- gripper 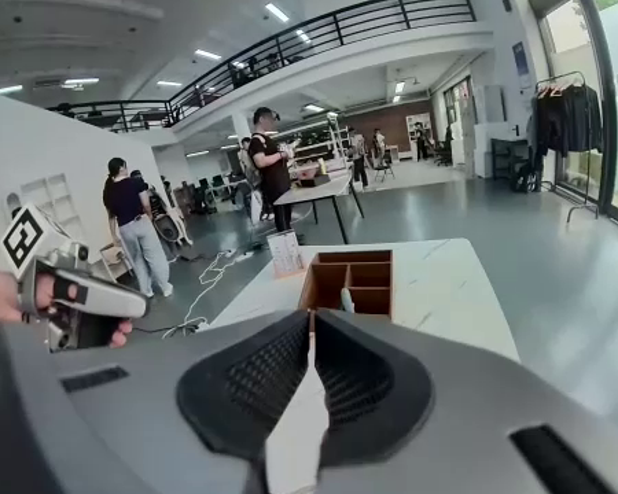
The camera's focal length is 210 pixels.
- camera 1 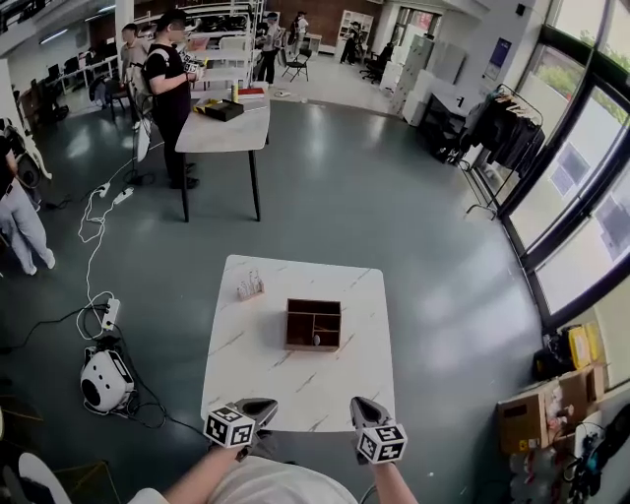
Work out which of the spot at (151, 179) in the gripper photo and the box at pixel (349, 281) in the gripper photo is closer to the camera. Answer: box at pixel (349, 281) in the gripper photo
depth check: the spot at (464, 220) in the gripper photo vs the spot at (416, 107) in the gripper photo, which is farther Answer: spot at (416, 107) in the gripper photo
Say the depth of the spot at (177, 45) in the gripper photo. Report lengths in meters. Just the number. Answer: 3.65
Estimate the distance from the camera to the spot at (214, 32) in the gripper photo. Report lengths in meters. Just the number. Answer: 3.56
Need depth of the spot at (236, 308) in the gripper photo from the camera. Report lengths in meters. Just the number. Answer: 0.61
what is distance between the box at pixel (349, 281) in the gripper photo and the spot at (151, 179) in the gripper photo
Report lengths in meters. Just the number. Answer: 4.48
